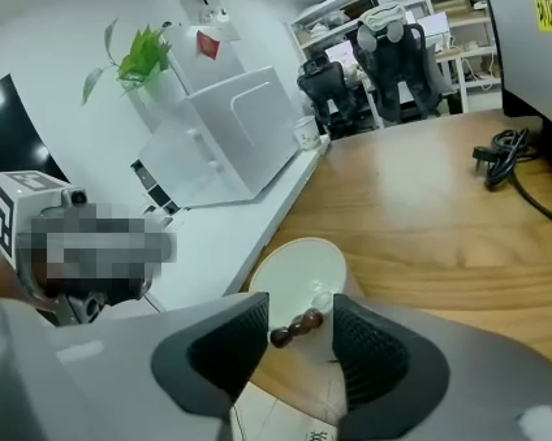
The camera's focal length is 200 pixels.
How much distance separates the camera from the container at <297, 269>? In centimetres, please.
15.2 centimetres
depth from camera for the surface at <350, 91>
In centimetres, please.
193.3 centimetres
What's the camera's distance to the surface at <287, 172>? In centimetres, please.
48.7 centimetres
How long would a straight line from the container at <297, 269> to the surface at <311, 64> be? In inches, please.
90.8 inches
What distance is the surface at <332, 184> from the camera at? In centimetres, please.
38.7 centimetres
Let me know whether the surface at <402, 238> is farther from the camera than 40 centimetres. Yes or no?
no
